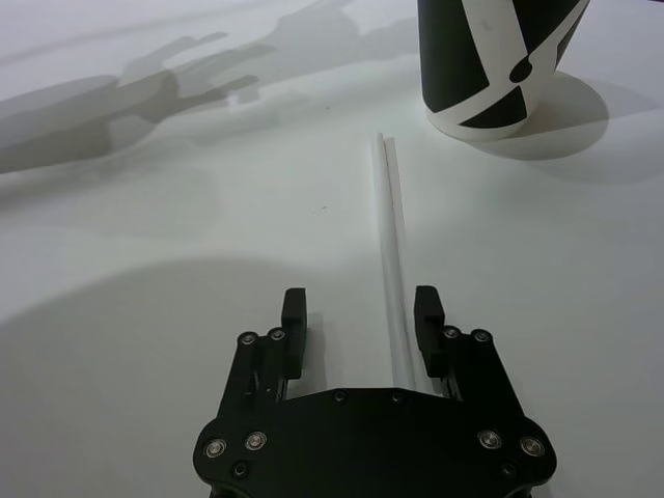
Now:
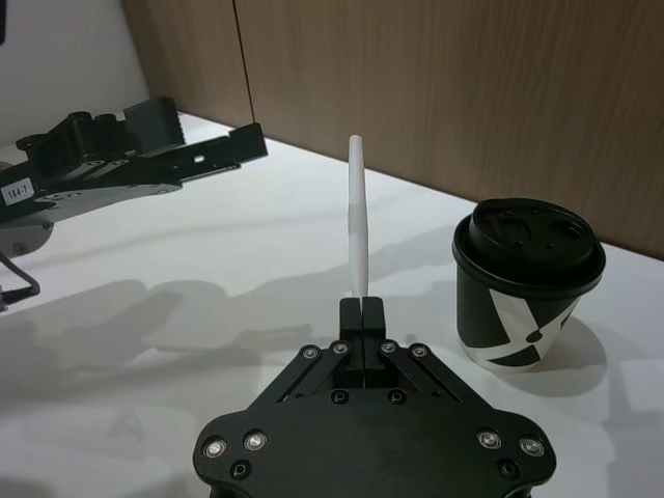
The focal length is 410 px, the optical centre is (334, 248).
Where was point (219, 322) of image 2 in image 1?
[128, 127]
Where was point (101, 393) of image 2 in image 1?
out of view
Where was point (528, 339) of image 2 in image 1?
[513, 77]
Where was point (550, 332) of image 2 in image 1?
[542, 63]
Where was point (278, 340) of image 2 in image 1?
[202, 137]
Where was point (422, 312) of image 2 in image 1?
[381, 88]
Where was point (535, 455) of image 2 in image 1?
on the gripper
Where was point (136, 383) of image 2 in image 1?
[28, 202]
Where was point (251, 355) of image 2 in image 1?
[168, 156]
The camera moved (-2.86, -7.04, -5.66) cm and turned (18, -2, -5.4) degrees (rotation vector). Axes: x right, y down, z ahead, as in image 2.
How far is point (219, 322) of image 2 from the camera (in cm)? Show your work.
In image 1: (128, 127)
Lens distortion: small
Corrected for the turn = (128, 127) rotated by (-18, 2, 5.4) degrees = (160, 243)
Shift in y = 243 - 322 = -79 px
Pixels from centre = 243 - 248 = -5 px
Depth = (focal length · move down - pixels from centre · move ahead) / shift = (410 · (-7.04) - (-5) · (-5.66)) / (-79) = (-2886.4 - 28.3) / (-79) = -2914.7 / (-79) = 36.9 cm
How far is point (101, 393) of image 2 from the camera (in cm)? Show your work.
In image 1: out of view, so can't triangulate
Depth by eye ≈ 30.7 cm
